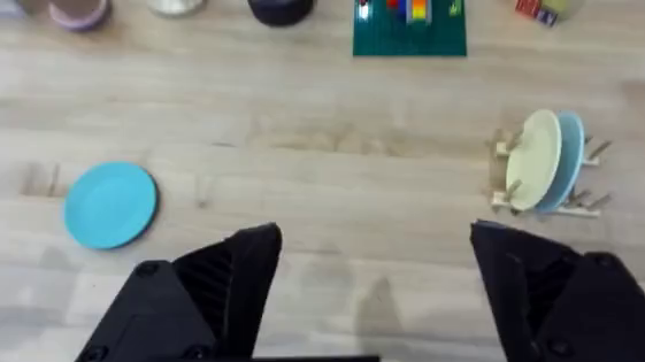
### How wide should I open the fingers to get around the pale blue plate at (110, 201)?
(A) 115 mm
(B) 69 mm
(A) 115 mm

